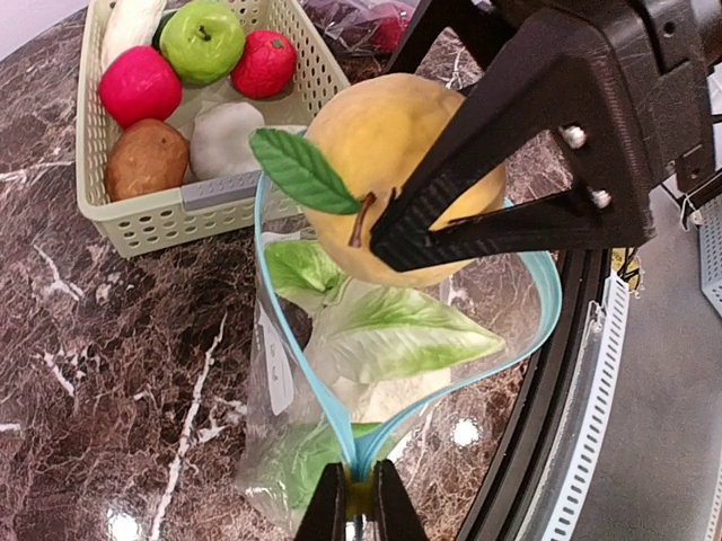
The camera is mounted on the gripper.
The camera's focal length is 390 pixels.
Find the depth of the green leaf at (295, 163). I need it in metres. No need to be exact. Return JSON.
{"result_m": 0.11}
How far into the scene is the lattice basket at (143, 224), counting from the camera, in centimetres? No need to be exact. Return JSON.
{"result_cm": 23}
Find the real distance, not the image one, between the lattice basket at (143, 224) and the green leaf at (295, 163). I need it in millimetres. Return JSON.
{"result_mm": 168}
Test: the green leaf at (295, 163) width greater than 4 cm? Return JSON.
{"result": false}
